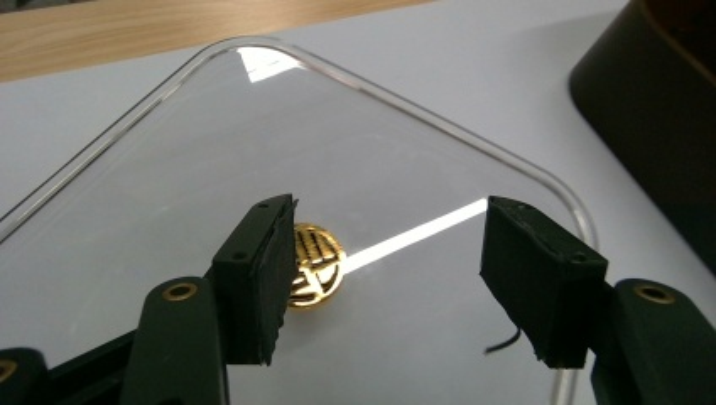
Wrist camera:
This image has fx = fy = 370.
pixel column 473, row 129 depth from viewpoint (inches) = 9
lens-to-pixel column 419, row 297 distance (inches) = 7
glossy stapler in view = Nope
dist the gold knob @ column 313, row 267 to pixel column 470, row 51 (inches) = 8
